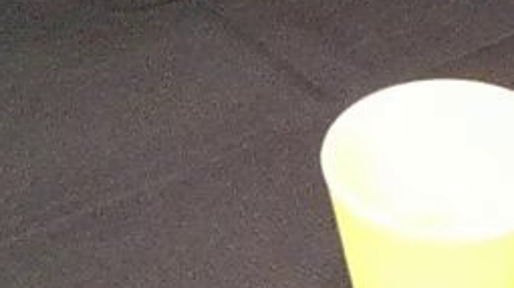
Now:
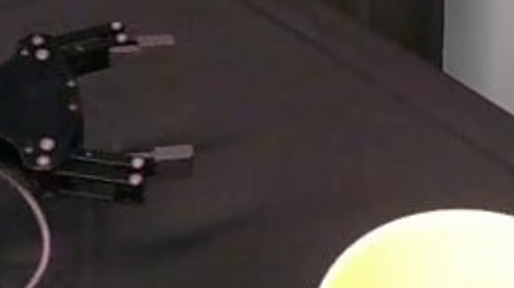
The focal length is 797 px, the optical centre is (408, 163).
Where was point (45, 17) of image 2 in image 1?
out of view
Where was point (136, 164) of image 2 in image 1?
out of view
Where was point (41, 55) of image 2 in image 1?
out of view
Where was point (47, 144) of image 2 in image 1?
out of view
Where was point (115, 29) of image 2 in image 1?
out of view
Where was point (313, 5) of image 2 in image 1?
out of view
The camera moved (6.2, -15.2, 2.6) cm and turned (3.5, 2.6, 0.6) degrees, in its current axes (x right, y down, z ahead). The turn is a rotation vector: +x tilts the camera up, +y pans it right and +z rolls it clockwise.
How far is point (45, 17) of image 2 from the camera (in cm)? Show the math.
In image 1: out of view, so can't triangulate
Estimated depth ≈ 71.0 cm
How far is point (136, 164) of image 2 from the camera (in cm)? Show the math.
In image 1: out of view, so can't triangulate
Estimated depth ≈ 38.0 cm
